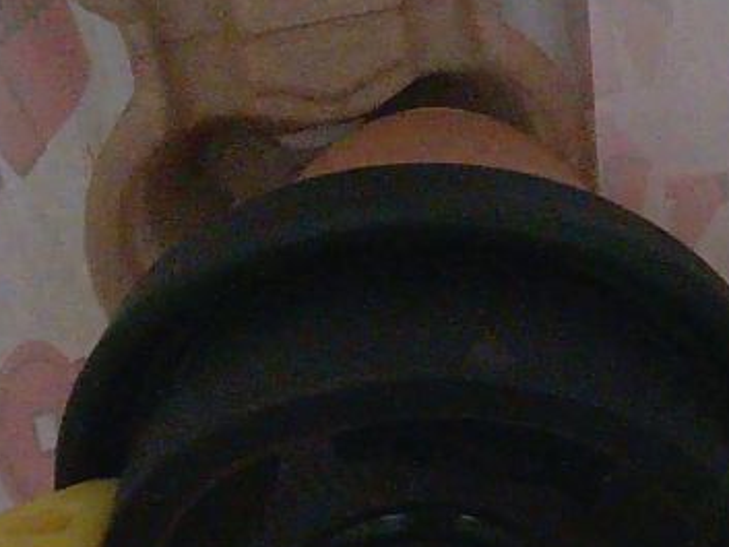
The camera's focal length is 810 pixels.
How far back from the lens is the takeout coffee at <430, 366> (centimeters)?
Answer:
7 centimeters
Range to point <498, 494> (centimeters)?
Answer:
7 centimeters
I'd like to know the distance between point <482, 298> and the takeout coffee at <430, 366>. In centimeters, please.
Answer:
1 centimeter
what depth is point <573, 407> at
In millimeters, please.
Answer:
65 millimeters
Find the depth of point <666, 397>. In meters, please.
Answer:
0.07 meters
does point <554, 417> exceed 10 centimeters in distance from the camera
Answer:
no
